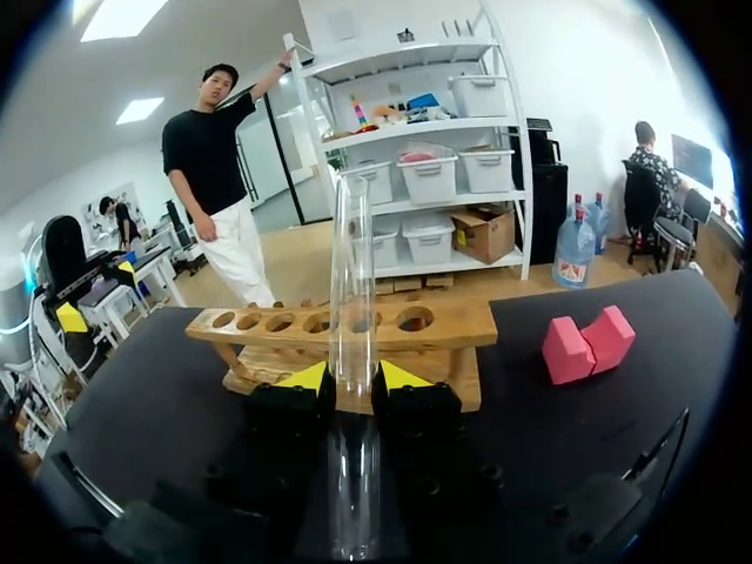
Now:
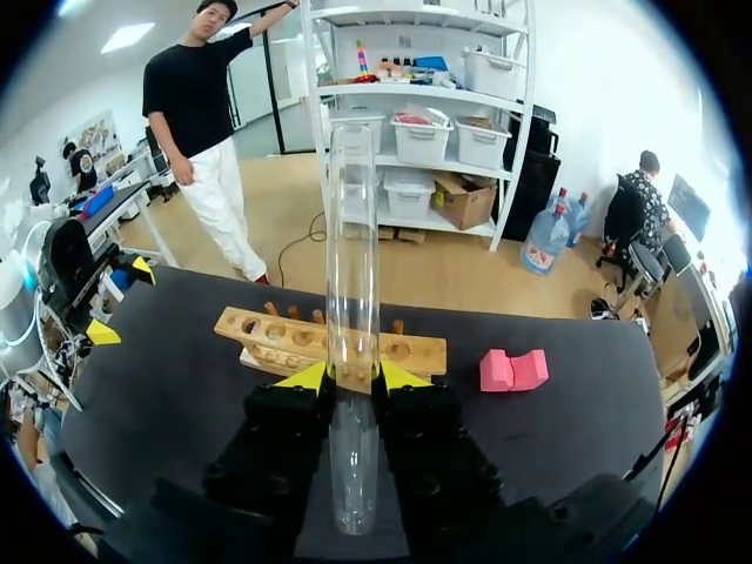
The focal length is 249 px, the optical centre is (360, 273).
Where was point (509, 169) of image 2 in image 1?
[521, 188]
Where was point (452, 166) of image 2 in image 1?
[466, 198]
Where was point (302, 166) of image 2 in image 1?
[322, 233]
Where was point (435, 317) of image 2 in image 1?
hidden
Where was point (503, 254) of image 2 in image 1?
[536, 280]
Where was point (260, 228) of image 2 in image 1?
[286, 295]
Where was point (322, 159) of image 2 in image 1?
[335, 215]
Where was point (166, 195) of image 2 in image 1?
[192, 269]
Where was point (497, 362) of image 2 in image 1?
[566, 331]
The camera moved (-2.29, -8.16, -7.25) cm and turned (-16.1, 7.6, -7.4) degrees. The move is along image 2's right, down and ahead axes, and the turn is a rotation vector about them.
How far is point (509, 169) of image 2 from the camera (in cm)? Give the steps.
Same point in image 1: (521, 188)
Lens distortion: too large to triangulate
Depth by eye ≈ 115.5 cm
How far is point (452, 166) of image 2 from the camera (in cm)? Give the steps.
Same point in image 1: (466, 198)
Lens distortion: too large to triangulate
Depth by eye ≈ 117.9 cm
